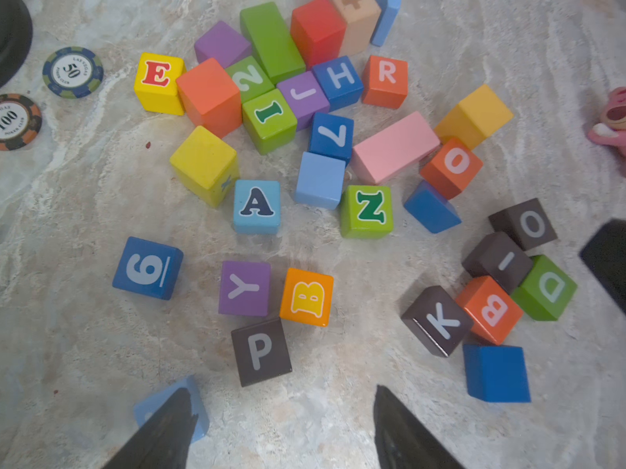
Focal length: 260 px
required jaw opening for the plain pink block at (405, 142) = 2.9 cm
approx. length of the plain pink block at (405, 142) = 6.1 cm
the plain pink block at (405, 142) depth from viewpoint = 17.7 cm
